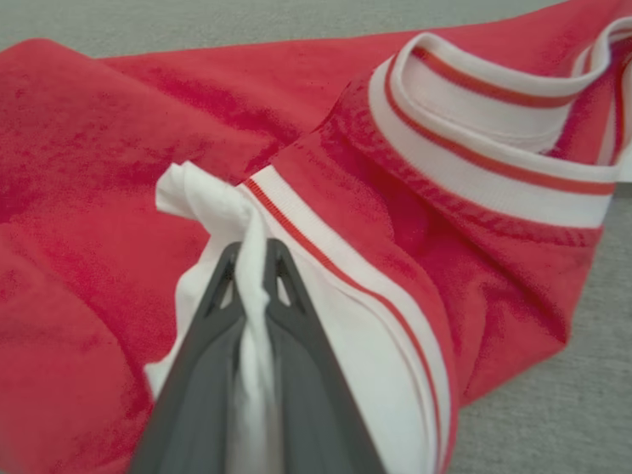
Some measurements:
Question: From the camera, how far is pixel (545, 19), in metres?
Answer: Approximately 0.214 metres.

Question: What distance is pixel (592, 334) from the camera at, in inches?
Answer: Depth: 5.7 inches.

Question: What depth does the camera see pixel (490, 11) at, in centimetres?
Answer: Its depth is about 27.6 centimetres.

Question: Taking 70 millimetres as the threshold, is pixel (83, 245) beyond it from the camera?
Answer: Yes

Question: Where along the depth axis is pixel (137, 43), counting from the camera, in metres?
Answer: 0.244 metres or so.

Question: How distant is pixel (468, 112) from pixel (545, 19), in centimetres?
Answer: Estimated: 13.5 centimetres.

